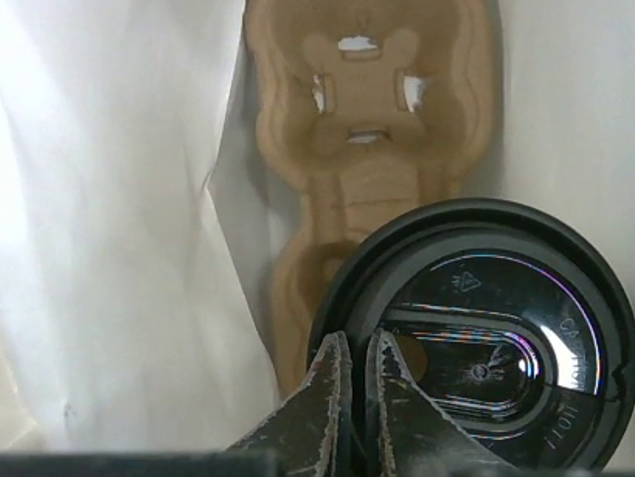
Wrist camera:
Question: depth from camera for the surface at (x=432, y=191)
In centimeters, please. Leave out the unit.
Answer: 26.3

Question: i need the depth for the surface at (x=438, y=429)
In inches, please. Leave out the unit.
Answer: 3.4

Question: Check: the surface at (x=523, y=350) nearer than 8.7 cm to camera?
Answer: No

